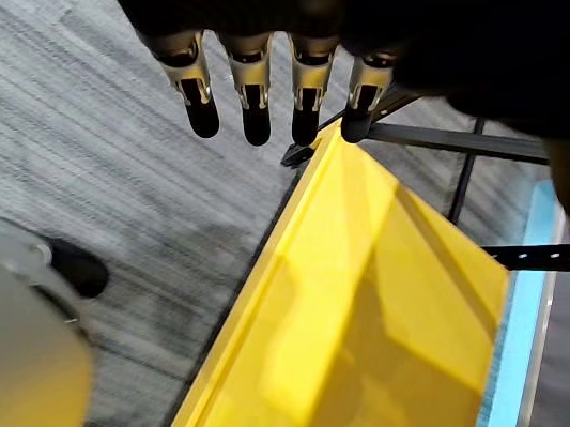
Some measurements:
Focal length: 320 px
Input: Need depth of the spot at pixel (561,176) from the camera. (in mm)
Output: 106mm.
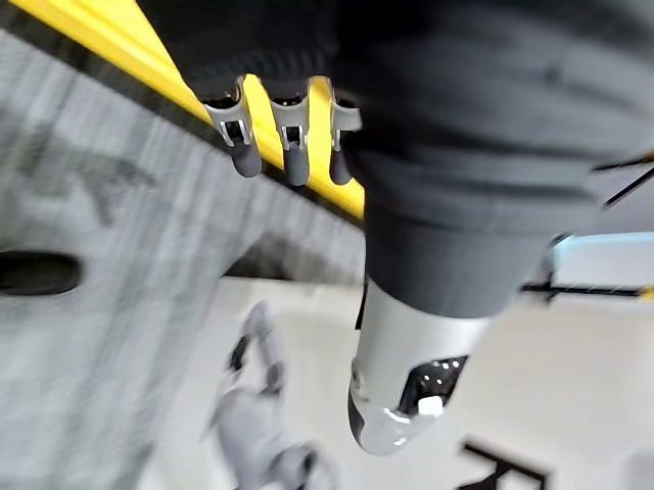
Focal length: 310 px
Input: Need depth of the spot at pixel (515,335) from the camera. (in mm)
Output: 257mm.
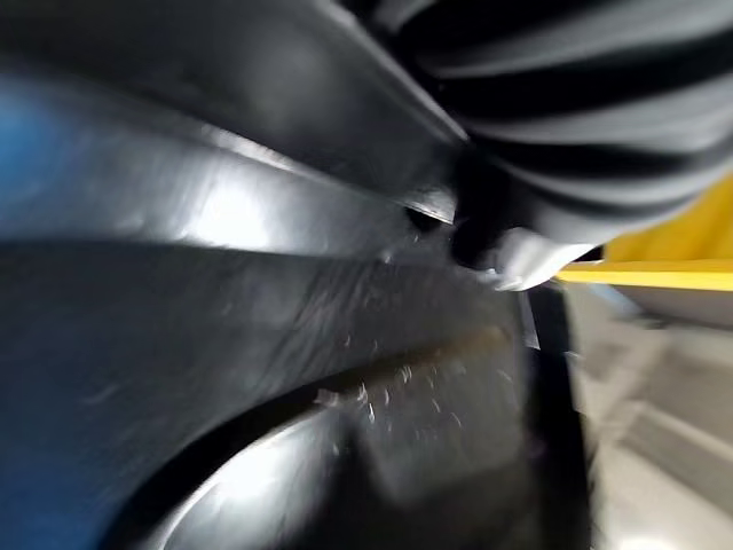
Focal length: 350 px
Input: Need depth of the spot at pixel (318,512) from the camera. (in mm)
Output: 71mm.
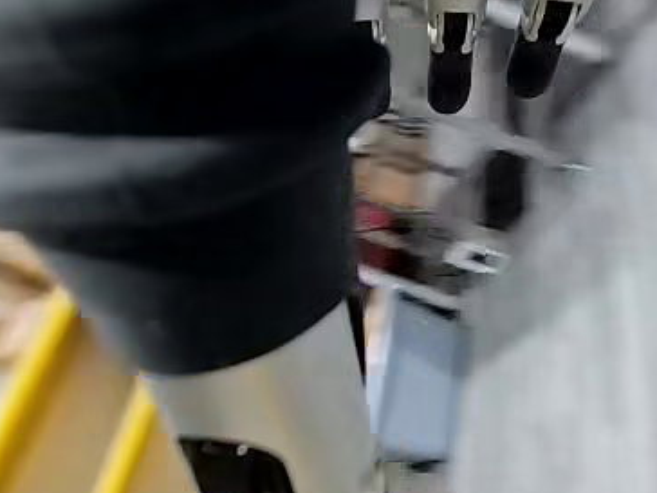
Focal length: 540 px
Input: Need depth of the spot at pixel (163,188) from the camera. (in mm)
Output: 54mm.
